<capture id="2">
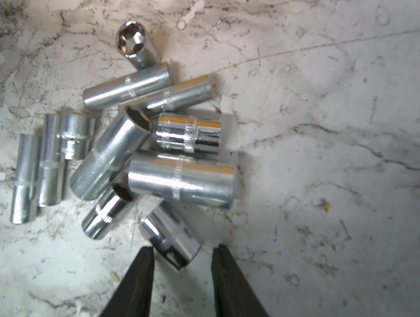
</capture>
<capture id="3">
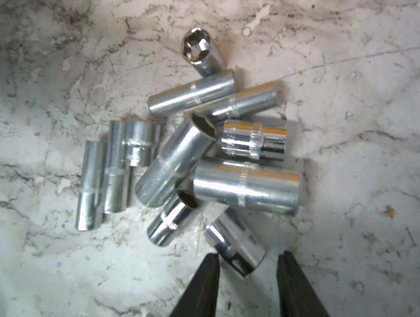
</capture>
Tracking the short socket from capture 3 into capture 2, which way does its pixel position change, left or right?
left
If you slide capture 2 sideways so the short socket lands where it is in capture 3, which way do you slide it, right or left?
right
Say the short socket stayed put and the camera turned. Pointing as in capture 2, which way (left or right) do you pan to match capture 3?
left
